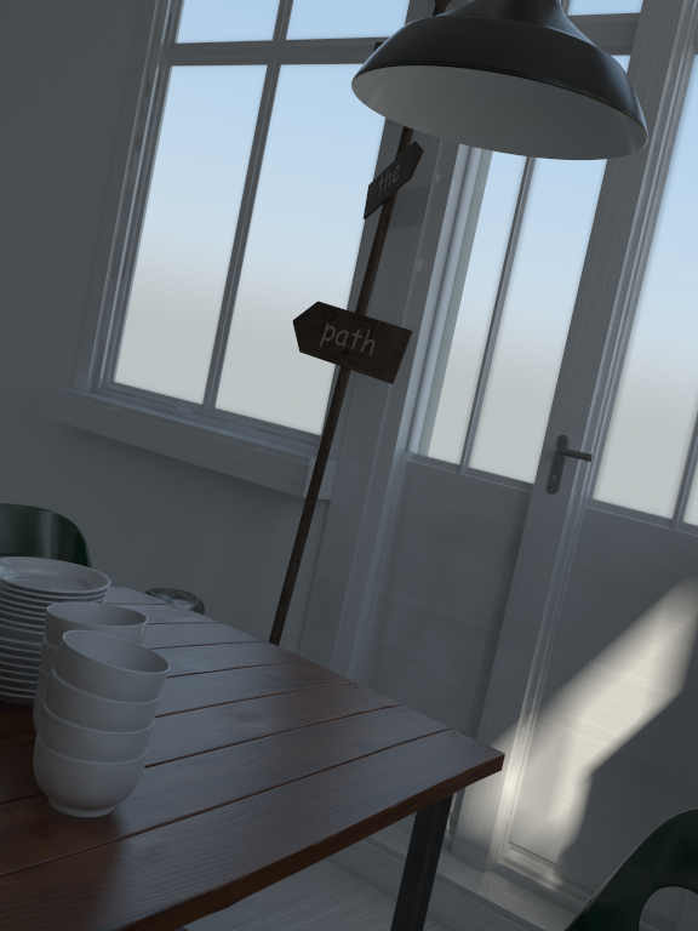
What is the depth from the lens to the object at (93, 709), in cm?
145.5
